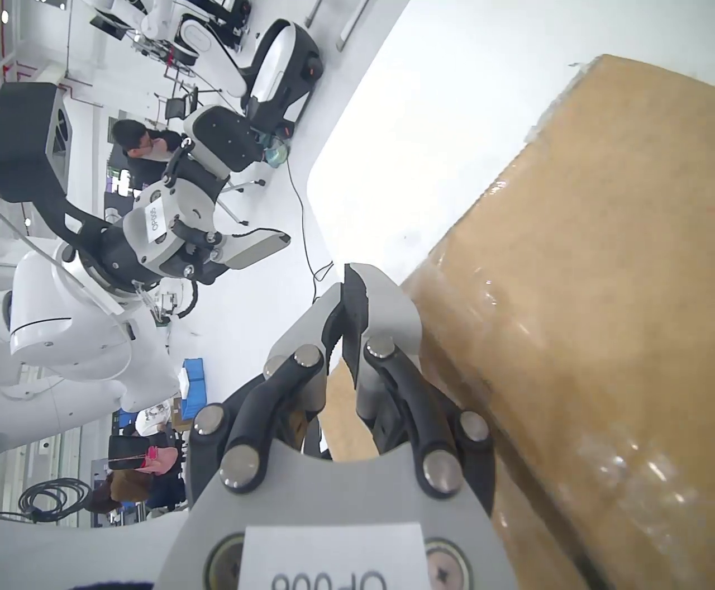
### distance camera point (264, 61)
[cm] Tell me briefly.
Relative to the camera, point (264, 61) sits at a depth of 166.8 centimetres.

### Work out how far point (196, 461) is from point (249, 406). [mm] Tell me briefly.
The segment joining point (196, 461) and point (249, 406) has a length of 16 millimetres.

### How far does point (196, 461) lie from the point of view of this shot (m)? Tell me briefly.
The range from the camera to point (196, 461) is 0.061 metres.

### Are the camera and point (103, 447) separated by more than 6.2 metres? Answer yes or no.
No.

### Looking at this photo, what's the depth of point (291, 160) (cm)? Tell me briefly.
From the viewpoint of this photo, point (291, 160) is 200.4 centimetres away.

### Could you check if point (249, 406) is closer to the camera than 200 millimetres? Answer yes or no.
Yes.

